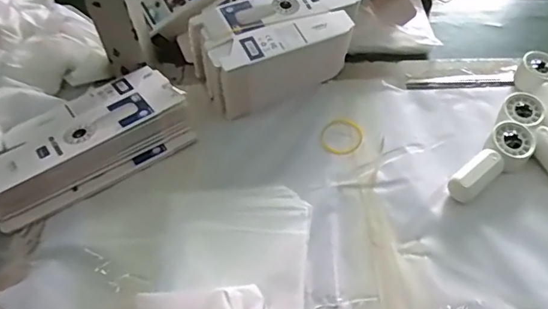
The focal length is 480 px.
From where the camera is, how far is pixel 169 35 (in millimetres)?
633

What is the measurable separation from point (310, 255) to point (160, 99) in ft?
0.756

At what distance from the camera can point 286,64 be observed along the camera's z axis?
1.721 ft

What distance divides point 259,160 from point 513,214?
269mm

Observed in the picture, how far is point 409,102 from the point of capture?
56.1 cm

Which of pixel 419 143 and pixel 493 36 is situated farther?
pixel 493 36

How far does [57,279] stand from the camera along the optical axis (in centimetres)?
46.1

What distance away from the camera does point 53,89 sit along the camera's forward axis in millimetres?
623

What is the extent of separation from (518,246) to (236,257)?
27.2 centimetres

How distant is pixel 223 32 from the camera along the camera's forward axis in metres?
0.522

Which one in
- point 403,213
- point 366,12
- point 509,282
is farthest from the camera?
point 366,12

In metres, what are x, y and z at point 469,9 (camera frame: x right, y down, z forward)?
(0.317, -0.235, 0.739)

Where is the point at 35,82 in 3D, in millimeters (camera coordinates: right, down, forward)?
(-273, -85, 603)

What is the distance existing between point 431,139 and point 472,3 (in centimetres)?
35.3

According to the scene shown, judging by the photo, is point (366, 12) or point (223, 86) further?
point (366, 12)

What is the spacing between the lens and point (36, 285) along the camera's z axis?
45.8 cm

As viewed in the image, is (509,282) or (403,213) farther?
(403,213)

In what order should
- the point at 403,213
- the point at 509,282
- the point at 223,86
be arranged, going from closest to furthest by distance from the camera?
the point at 509,282, the point at 403,213, the point at 223,86

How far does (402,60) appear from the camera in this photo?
610mm

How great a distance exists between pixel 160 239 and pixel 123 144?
10.7 cm

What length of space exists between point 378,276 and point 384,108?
20.6 cm

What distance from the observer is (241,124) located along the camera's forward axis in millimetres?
558

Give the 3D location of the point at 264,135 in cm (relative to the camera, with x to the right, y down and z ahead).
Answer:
(-0.9, -2.1, 54.5)
